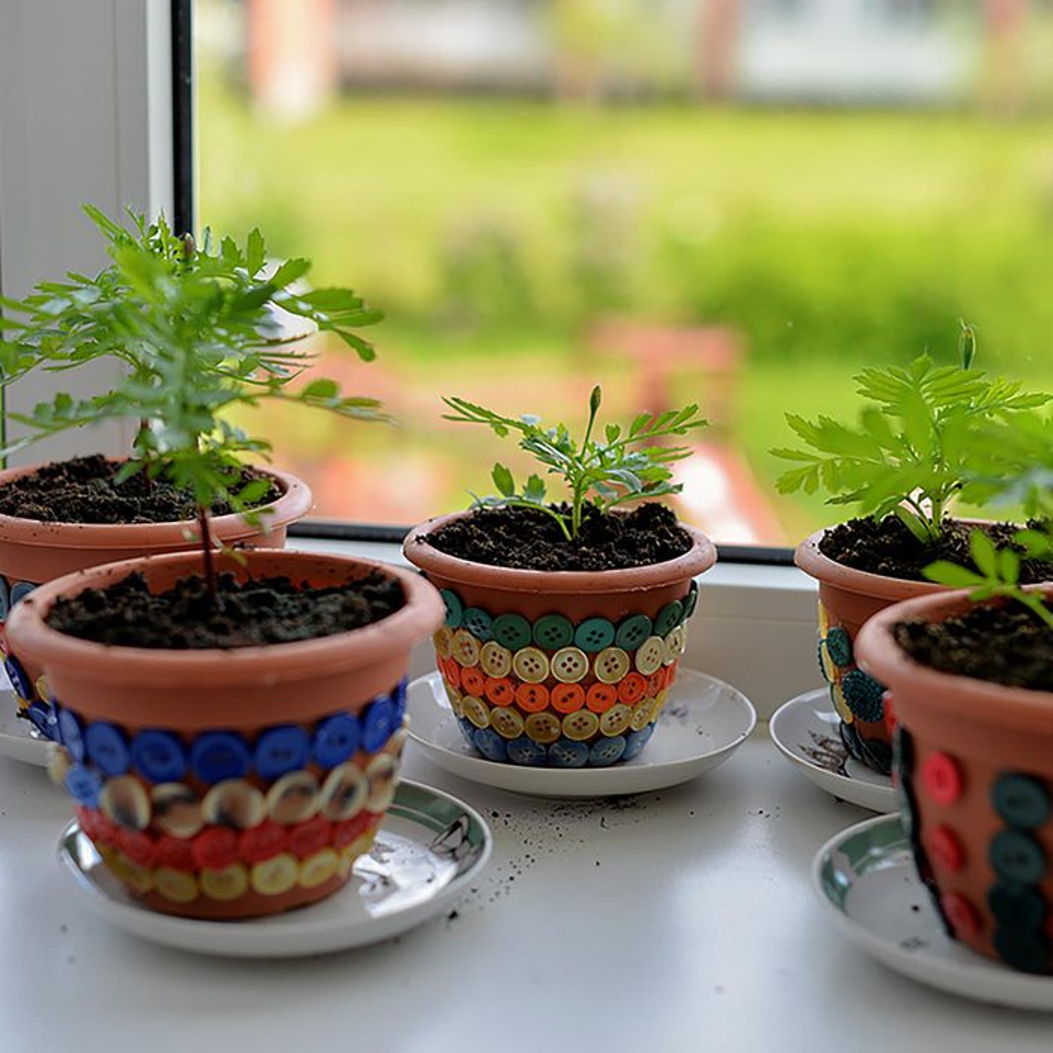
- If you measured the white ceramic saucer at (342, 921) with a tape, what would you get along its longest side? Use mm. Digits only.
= 144
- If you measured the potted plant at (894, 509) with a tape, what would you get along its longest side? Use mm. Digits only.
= 176
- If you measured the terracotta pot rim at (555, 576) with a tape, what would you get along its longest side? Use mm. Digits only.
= 123
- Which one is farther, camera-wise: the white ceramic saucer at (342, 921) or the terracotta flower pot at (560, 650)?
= terracotta flower pot
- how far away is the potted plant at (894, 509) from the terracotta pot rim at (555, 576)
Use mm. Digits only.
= 146
